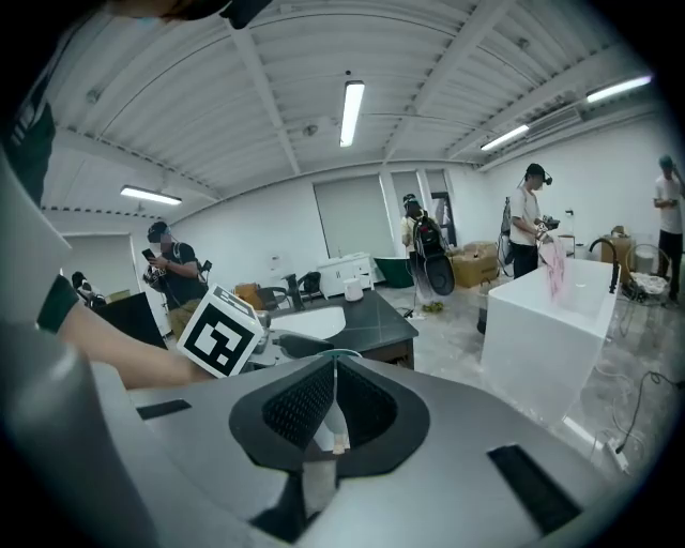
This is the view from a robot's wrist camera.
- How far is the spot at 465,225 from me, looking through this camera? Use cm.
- Maybe 357.7 centimetres.
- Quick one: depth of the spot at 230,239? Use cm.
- That's 319.2 centimetres.
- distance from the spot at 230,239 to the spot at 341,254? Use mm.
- ~2546 millimetres
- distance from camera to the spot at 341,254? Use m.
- 3.570 metres, roughly.
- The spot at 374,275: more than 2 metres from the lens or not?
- Yes
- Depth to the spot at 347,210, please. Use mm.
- Depth: 3449 millimetres.
